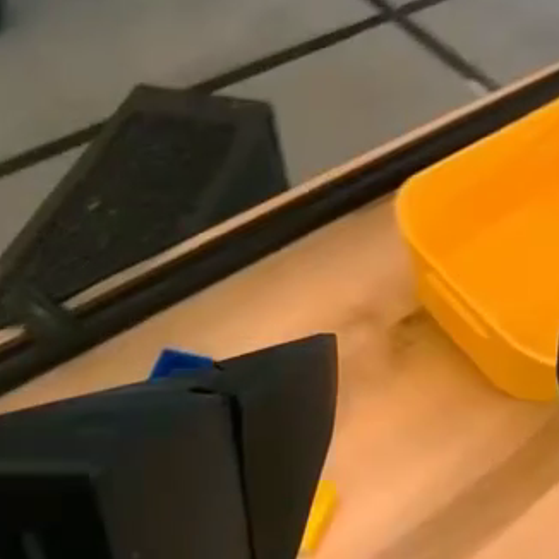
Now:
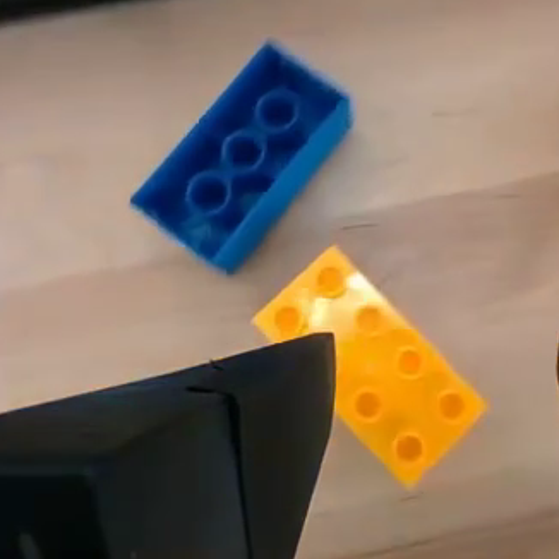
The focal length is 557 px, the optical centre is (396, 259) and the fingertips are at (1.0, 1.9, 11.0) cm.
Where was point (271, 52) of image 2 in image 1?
[167, 352]
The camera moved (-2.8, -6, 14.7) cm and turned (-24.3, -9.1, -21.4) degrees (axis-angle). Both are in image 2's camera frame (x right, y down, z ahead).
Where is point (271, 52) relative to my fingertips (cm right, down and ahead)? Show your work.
In image 1: (167, 352)
Lens distortion: small, but the shift is too small to rely on once the turn is undone
Estimated depth ≈ 17.3 cm
Right of the camera = (x - centre x) · depth / focal length = (271 - 396) · 17.3 / 557 = -3.9 cm
Down from the camera = (y - centre y) · depth / focal length = (52 - 259) · 17.3 / 557 = -6.4 cm
From the fingertips = (right, down, depth) - fingertips = (-3.9, -6.4, 17.3) - (1.0, 1.9, 11.0) = (-4.9, -8.3, 6.3) cm
Between the fingers? no
